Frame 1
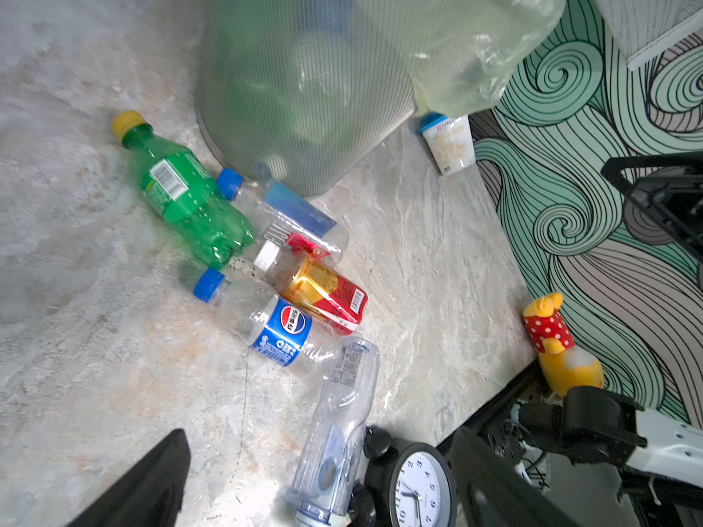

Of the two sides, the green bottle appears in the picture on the left.
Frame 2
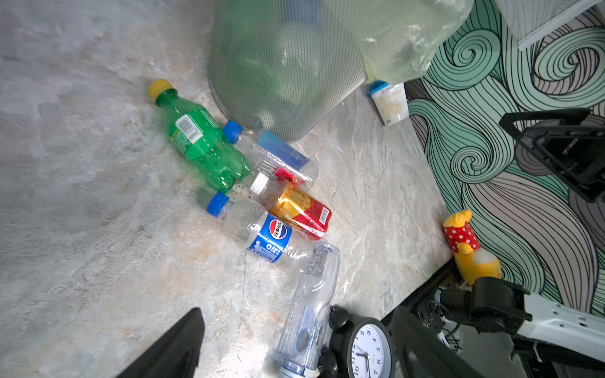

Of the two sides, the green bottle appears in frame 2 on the left.
